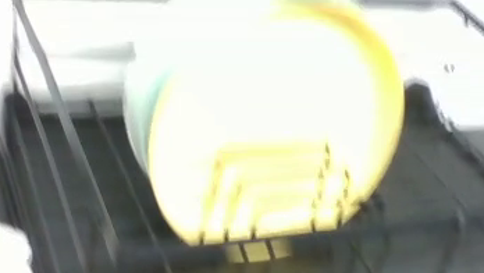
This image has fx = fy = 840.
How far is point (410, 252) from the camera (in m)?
0.689
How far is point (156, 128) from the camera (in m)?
0.577
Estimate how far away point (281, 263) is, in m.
0.647
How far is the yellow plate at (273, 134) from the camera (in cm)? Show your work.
True size ≈ 20.4 cm
Edges: (162, 210), (392, 59)
Size in the image = sqrt((392 - 162)^2 + (210 - 59)^2) = 275 px
Distance from the camera = focal length * true size / size in the image = 840 * 20.4 / 275 = 62.3 cm
